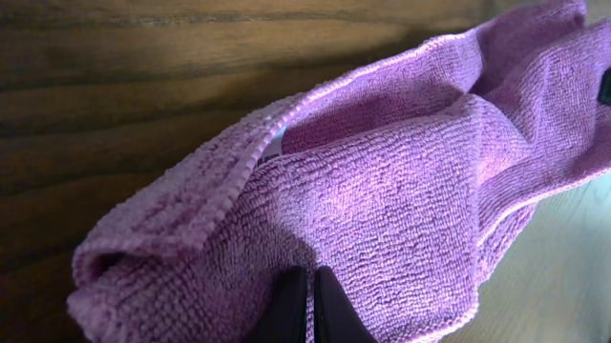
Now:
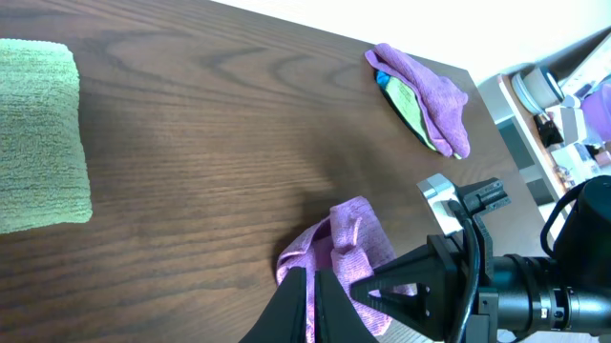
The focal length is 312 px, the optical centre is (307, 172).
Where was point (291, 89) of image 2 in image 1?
out of view
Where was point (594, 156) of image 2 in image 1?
out of view
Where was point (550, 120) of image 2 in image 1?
out of view
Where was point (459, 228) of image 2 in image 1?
out of view
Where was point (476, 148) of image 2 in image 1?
out of view
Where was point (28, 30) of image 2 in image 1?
out of view
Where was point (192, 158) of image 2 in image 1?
out of view
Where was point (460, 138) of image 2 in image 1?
out of view
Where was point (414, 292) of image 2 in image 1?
out of view
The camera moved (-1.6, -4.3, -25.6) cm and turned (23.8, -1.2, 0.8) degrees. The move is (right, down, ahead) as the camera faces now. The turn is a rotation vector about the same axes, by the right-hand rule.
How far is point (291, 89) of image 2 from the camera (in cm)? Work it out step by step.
Match in image 1: out of view, so can't triangulate
Estimated depth: about 42.6 cm
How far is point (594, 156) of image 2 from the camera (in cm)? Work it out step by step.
Match in image 1: out of view, so can't triangulate
Estimated depth: about 151.0 cm
